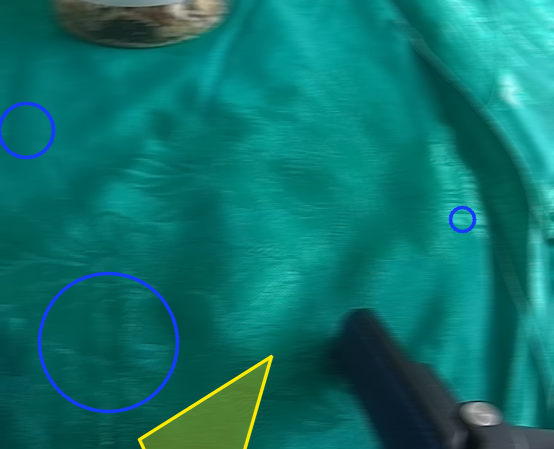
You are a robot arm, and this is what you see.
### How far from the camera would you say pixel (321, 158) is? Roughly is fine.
16 cm.

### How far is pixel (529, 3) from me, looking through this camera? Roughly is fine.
29 cm.

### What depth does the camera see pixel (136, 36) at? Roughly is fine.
17 cm.

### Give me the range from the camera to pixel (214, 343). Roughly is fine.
12 cm.

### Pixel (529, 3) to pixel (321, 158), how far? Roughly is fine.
25 cm.

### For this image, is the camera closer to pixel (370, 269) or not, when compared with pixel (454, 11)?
Yes.

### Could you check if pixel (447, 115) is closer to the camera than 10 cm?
No.

